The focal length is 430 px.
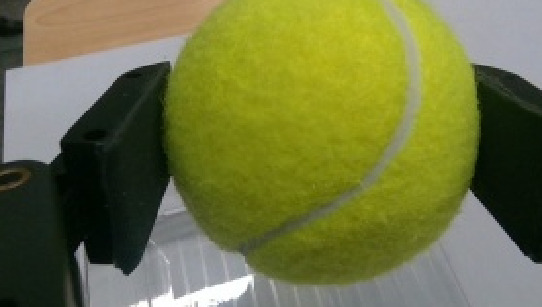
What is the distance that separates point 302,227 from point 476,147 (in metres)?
0.044

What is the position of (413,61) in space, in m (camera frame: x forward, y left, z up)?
(0.079, -0.027, 0.018)

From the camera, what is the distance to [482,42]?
0.292 meters

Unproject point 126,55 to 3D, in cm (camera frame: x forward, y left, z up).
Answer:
(29.5, 10.1, 6.9)

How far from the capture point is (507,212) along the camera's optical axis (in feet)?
0.291

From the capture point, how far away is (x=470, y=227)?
227mm

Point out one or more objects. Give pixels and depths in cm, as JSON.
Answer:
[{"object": "ball", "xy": [317, 120], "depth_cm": 7.6}]

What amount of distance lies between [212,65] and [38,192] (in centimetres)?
3.9

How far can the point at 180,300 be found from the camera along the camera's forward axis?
8.34 inches

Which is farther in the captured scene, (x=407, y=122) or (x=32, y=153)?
(x=32, y=153)

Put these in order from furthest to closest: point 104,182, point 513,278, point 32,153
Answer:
point 32,153, point 513,278, point 104,182

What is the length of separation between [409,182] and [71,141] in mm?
62

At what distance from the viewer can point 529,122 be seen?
0.081 metres

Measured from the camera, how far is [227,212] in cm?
8.8

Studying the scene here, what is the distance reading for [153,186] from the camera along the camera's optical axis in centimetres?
9.5

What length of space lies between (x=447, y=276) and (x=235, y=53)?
0.184 meters

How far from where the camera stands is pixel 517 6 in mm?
308

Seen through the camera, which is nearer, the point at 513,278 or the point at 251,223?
the point at 251,223
